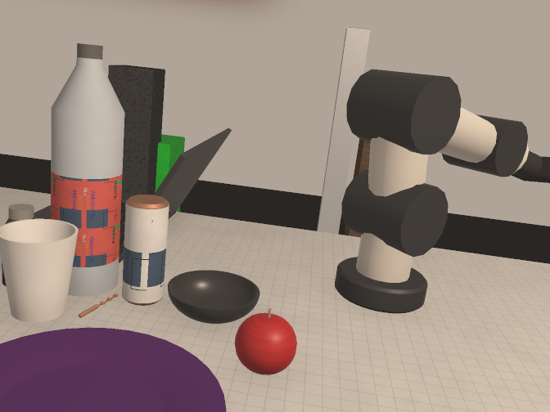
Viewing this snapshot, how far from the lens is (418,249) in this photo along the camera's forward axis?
0.733 metres

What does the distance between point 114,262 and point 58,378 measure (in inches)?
8.46

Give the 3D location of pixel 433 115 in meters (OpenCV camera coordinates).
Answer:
(0.194, -0.111, 0.671)

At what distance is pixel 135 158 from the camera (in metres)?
2.407

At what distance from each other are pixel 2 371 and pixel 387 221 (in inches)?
18.89

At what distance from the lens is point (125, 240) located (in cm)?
65.2

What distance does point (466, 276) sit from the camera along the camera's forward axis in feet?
2.999

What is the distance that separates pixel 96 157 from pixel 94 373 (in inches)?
10.03

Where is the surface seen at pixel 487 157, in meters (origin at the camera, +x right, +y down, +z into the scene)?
(0.360, -0.083, 0.932)

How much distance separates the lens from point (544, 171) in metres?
1.017

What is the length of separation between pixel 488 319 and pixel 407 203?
8.44 inches

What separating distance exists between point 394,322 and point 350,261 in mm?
132

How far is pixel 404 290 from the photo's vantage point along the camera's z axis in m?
0.733

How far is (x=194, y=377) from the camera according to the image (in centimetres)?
51.3

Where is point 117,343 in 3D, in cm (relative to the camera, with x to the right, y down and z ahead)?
(-16.6, 14.5, 55.4)

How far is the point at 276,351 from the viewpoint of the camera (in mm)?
529

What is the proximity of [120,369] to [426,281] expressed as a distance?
44.9cm

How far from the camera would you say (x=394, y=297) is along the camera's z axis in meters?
0.729
